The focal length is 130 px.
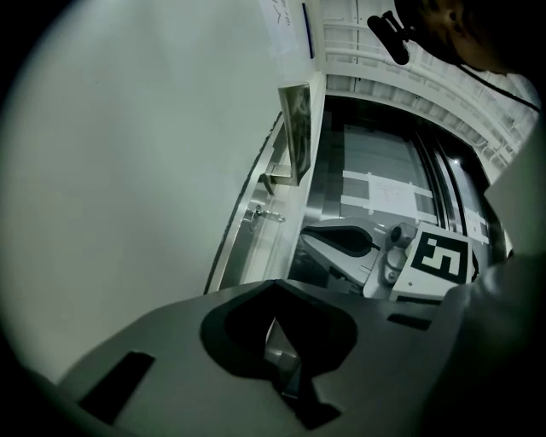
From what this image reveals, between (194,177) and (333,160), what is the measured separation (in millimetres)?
871

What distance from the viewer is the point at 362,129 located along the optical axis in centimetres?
83.2

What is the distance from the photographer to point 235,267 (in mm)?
154

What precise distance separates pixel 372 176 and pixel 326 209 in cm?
39.8

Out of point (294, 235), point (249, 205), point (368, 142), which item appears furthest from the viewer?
point (368, 142)

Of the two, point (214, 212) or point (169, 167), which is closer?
point (169, 167)

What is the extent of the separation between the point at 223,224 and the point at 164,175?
0.265 feet

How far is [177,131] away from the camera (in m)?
0.065

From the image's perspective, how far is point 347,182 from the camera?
682 mm

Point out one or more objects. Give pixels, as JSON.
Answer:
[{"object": "small key", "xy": [271, 214]}]

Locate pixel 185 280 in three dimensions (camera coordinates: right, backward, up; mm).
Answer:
(-79, -96, -57)

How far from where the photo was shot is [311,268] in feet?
1.802

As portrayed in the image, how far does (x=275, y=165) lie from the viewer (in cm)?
18.7

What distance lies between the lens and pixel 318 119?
0.413 m

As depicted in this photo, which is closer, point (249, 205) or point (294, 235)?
point (249, 205)

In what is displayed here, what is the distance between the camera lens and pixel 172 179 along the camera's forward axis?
7.3 centimetres

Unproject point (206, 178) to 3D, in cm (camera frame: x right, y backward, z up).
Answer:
(-5.7, -10.2, 3.4)

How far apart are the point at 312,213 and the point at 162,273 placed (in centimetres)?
57.1
